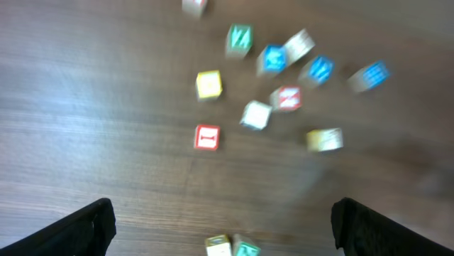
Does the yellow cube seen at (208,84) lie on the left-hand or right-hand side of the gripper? Hmm, left.
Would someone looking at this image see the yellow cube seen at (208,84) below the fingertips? No.
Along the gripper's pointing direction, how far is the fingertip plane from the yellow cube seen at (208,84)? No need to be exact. The yellow cube seen at (208,84): 23 cm.
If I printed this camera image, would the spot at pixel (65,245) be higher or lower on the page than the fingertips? The spot at pixel (65,245) is lower in the camera image.
